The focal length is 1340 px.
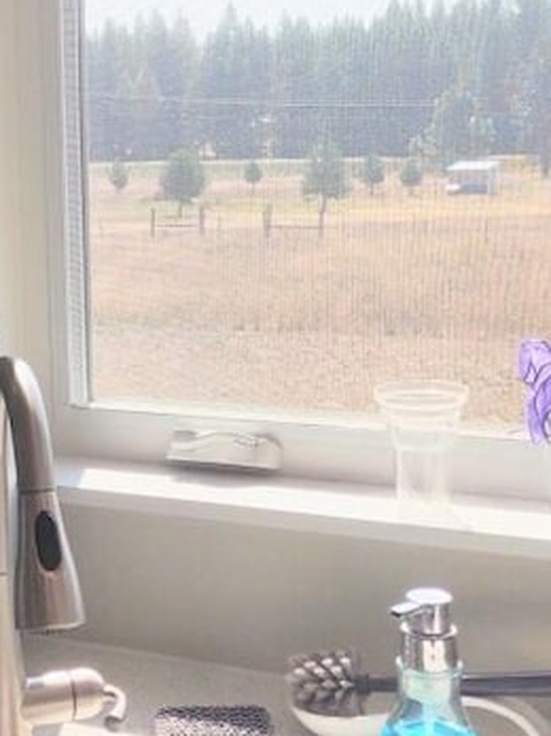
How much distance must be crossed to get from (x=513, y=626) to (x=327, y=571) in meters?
0.19

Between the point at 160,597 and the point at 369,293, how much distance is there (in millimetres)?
396

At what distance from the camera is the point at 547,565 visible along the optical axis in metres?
1.30

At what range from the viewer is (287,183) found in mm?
1463

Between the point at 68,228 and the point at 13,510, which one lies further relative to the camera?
the point at 68,228

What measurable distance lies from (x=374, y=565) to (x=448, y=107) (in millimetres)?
468

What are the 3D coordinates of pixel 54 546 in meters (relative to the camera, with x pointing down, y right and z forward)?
(0.14, -0.17, 1.05)

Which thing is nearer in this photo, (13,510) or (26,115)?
(13,510)

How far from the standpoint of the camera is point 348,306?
1457 millimetres

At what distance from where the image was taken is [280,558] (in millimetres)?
1398

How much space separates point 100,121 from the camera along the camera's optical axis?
5.06ft

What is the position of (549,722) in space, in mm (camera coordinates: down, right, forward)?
(325, 249, 1289)

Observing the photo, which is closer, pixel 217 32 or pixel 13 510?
pixel 13 510

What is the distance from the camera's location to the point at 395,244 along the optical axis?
142 cm

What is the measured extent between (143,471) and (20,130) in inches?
16.9

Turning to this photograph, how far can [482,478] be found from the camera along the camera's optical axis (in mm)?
1422

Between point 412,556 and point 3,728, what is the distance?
43cm

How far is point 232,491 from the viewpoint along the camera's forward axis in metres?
1.45

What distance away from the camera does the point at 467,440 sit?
1.42 m

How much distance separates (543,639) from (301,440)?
336 mm

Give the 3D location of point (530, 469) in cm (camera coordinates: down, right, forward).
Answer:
(10, 25, 140)
